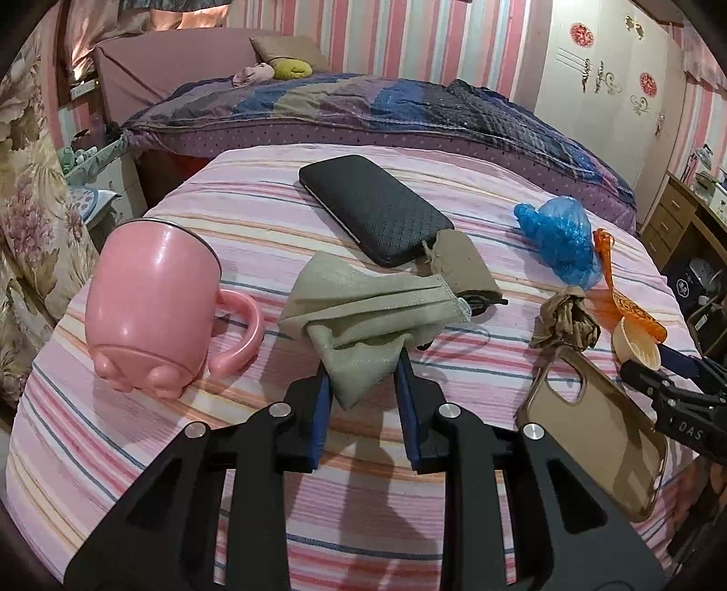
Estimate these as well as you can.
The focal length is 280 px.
| estimated depth of the crumpled face mask at 364,318 | 11.7 cm |
| z offset the spot at 287,138 from the spot at 372,221 | 52.3 cm |
| depth reading for the spot at 426,500 | 9.9 cm |
| camera distance the spot at 265,83 minus the spot at 203,332 | 93.6 cm |
| spatial distance the crumpled face mask at 364,318 to the spot at 287,138 | 81.0 cm |
| more distant of the spot at 545,212 / the spot at 490,209 | The spot at 490,209 |
| true distance the spot at 545,212 to the spot at 490,209 | 7.0 cm |
